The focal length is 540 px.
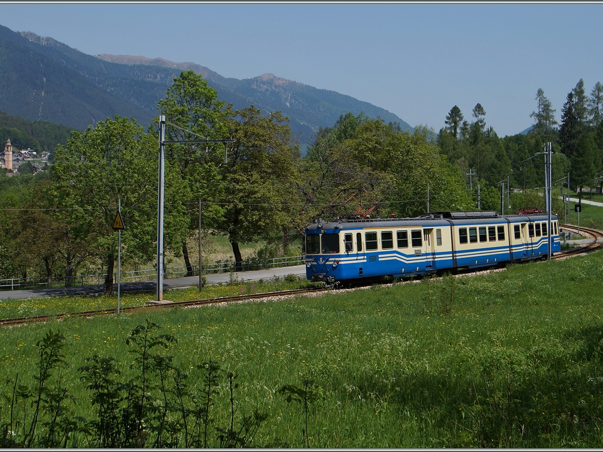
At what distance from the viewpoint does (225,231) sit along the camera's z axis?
142ft

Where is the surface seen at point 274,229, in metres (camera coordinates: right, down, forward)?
(-2.14, 0.29, 42.87)

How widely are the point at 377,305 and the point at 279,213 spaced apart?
2262cm

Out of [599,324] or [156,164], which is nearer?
[599,324]

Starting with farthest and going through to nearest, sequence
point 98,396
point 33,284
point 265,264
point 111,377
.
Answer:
point 265,264 > point 33,284 > point 111,377 > point 98,396

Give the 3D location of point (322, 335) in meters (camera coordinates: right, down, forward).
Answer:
(0.49, 2.53, 12.49)

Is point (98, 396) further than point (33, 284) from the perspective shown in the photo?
No

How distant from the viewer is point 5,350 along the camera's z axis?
10.8m

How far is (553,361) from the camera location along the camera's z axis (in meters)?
9.29

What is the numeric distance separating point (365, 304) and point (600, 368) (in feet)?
37.2

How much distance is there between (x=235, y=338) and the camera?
38.9 feet

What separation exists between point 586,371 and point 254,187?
33.4m

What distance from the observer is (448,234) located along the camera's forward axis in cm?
2875

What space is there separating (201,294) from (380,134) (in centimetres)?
4082

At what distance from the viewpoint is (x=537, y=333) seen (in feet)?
39.0

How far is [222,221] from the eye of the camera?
4159cm

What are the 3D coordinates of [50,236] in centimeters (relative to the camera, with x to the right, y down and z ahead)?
(-1846, 76, 3939)

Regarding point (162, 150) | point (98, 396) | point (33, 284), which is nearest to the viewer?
point (98, 396)

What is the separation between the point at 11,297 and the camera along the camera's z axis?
2904 centimetres

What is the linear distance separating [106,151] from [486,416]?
85.5ft

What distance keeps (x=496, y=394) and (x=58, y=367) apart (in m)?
6.74

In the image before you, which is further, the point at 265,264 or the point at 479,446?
the point at 265,264

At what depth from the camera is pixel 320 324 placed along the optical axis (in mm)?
14375
